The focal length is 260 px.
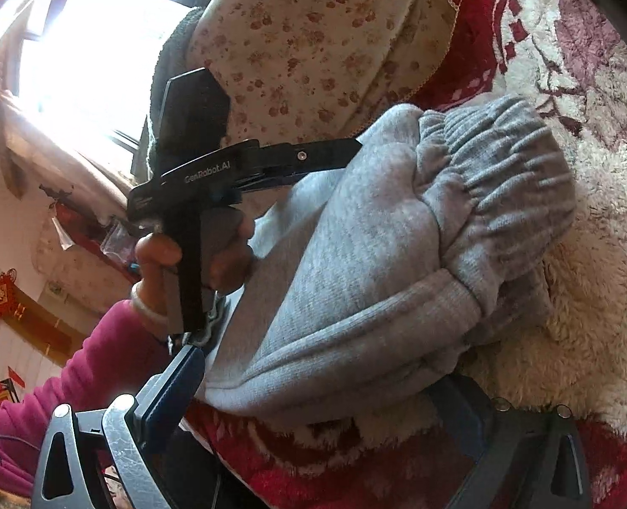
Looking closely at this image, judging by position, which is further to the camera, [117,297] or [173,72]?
[117,297]

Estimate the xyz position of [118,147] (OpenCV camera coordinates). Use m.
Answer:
(-1.164, -0.673, 1.141)

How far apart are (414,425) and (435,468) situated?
0.025 m

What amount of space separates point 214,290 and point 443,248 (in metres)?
0.185

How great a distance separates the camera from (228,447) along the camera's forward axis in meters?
0.197

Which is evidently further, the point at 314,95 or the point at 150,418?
the point at 314,95

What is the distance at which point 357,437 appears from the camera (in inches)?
4.38

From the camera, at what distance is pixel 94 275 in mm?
1321

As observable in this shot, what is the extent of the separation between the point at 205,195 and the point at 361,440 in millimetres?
164

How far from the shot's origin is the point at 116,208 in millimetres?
1037

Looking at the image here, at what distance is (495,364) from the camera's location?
7.9cm

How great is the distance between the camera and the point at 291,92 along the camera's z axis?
443mm

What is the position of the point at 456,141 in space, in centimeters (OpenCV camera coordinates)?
(4.6, -3.7, 7.0)

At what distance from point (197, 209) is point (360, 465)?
0.642 feet

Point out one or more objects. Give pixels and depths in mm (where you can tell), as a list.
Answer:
- elastic waistband (497, 166): 55 mm
- bright window (82, 43)
- grey sweatpants (379, 251)

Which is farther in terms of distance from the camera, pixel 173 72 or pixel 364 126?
pixel 173 72

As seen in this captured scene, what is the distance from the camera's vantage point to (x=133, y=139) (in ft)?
3.894

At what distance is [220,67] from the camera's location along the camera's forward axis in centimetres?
47.2
